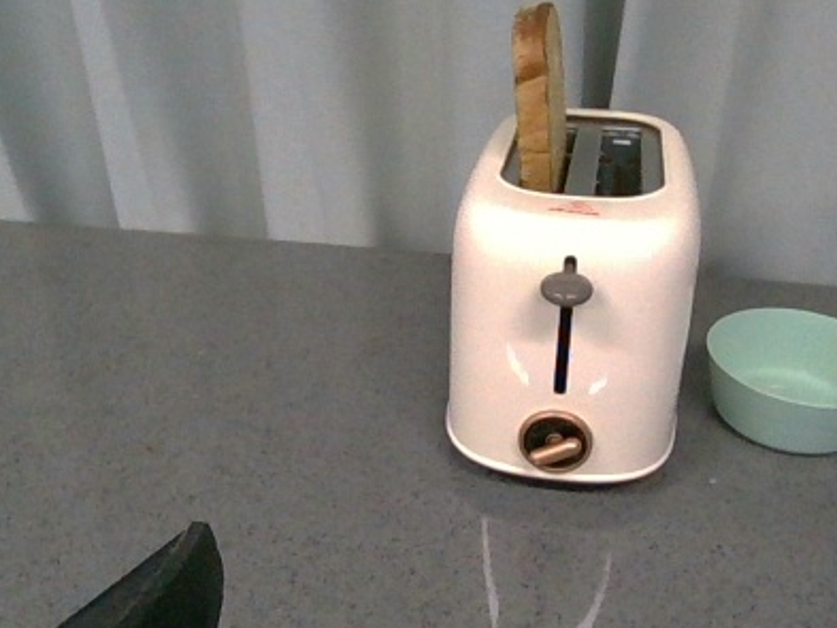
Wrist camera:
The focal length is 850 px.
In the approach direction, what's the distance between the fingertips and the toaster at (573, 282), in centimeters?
28.1
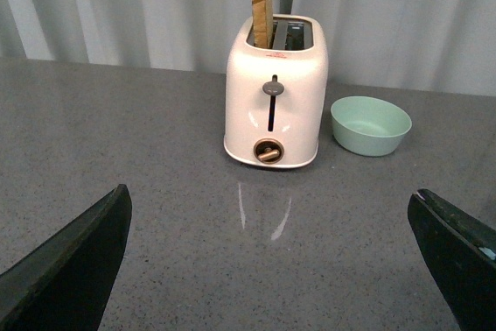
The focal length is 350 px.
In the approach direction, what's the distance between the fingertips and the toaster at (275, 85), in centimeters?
28.1
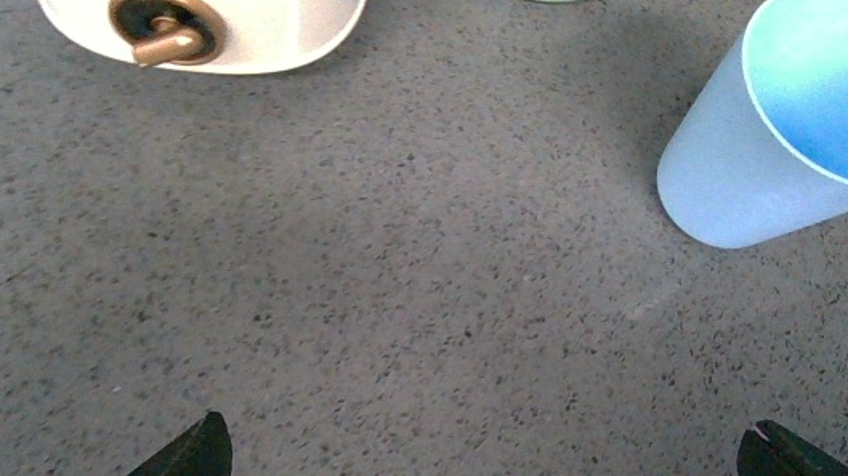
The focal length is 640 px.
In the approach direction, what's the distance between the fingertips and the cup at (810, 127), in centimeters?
18.1
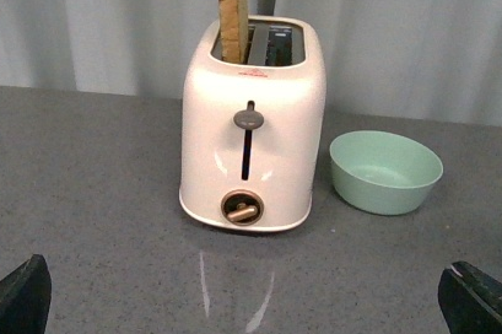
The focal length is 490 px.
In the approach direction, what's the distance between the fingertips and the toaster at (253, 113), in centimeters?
28.1
